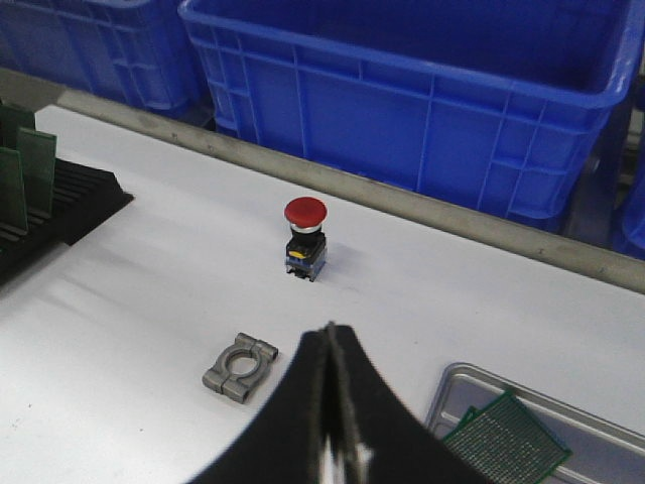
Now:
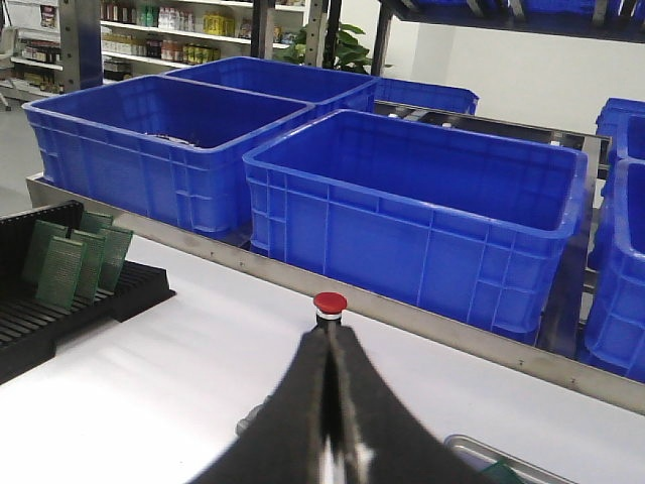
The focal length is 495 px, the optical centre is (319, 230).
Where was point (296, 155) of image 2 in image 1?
out of view
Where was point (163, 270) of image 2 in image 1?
[110, 173]
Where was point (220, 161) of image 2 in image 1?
[156, 15]
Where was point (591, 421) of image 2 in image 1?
[620, 322]
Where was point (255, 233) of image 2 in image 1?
[218, 109]
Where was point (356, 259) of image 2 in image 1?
[341, 138]
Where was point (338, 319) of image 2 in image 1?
[318, 230]
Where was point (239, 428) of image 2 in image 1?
[206, 380]
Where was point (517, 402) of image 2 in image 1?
[533, 305]
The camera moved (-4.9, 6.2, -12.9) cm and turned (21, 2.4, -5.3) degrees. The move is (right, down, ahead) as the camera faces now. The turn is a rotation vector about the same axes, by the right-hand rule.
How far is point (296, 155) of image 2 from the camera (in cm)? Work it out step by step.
Same point in image 1: out of view, so can't triangulate
Estimated depth ≈ 80.8 cm
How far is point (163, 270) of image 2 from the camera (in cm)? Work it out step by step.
Same point in image 1: (110, 173)
Lens distortion: small
Without the rotation = (110, 173) rotated by (-21, -2.4, 5.3) degrees = (79, 337)
Shift in x = 79 − 163 = -84 px
Pixels from centre = 79 − 319 = -240 px
Depth = (focal length × move right − pixels from centre × move ahead) / shift = (495 × (-4.9) − (-240) × (-12.9)) / (-84) = (-2425.5 − 3096) / (-84) = -5521.5 / (-84) = 65.7 cm
